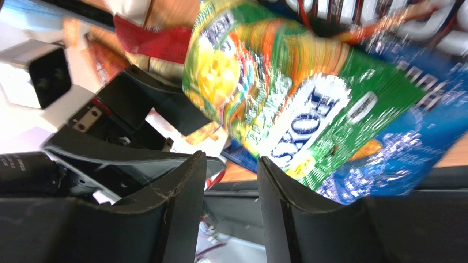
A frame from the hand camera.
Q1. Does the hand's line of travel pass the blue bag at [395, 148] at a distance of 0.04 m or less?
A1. nope

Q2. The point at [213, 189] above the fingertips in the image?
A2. nope

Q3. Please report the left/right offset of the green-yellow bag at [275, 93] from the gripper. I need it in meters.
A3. 0.028 to the right

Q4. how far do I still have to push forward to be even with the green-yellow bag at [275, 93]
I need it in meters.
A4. 0.030

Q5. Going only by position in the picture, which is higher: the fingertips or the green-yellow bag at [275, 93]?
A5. the green-yellow bag at [275, 93]

